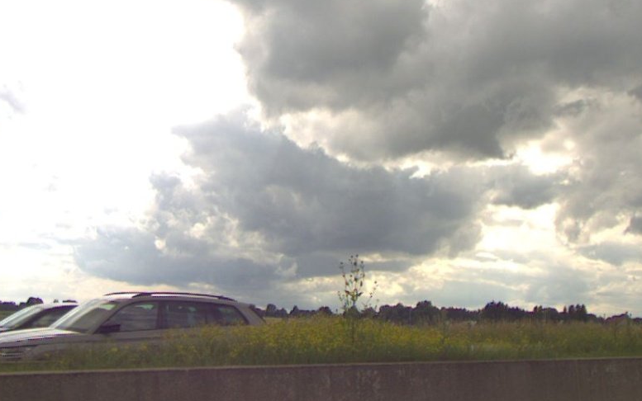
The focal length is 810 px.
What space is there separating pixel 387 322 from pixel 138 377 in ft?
13.4

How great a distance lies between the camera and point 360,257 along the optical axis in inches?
323

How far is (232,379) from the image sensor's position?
21.8ft

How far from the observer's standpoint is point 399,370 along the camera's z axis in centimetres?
787

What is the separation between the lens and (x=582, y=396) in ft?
31.2

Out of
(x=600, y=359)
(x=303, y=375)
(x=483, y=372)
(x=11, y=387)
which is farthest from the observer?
(x=600, y=359)

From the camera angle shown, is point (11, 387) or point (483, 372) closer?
point (11, 387)

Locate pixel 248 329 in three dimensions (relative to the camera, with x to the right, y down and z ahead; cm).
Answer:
(-78, 133, 862)

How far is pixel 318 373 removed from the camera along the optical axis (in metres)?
7.21

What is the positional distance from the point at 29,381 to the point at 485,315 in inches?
1587

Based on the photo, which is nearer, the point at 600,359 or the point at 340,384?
the point at 340,384

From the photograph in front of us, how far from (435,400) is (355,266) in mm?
1485

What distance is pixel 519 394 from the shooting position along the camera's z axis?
8844mm

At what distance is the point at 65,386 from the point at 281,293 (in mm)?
7707

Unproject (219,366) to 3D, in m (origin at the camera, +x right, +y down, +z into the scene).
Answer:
(-0.85, 1.33, 6.63)

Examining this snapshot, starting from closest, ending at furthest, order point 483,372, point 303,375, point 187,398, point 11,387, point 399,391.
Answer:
point 11,387 < point 187,398 < point 303,375 < point 399,391 < point 483,372

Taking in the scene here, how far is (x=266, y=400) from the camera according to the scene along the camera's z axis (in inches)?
270

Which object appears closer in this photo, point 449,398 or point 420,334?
point 449,398

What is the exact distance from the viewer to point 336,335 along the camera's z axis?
25.9 feet

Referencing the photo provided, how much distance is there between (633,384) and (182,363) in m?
5.82

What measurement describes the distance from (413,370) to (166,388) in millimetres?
2715

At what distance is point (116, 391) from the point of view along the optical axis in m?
6.03

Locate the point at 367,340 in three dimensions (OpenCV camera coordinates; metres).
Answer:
(0.45, 1.36, 8.25)
